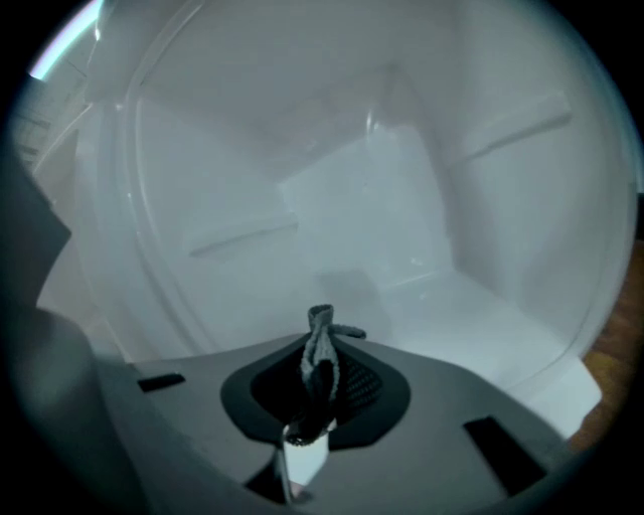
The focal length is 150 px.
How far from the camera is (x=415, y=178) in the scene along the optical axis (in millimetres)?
147

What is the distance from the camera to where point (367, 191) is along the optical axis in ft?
0.543

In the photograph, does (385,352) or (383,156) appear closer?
(385,352)

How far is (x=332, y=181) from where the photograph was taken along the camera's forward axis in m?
0.172

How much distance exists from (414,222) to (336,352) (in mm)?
158

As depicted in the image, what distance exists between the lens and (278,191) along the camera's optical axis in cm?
19.0

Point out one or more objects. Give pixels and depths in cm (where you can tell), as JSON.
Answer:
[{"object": "cabinet floor", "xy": [493, 318]}, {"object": "cloth", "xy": [319, 330]}, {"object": "white cabinet", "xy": [342, 190], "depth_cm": 17.2}]

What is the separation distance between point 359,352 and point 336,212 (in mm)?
149

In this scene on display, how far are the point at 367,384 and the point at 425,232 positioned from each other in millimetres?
167

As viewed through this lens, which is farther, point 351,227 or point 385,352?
point 351,227

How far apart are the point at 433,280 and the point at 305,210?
18.1 centimetres

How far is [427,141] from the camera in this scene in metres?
0.125

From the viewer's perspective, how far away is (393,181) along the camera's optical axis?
155 mm

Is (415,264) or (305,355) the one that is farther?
(415,264)

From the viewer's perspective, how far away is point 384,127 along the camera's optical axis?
5.45 inches

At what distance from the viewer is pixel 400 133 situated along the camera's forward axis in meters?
0.135

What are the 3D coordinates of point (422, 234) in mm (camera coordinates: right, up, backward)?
(117, 25, -161)

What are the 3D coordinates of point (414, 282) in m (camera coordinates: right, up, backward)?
(0.111, -0.032, -0.168)
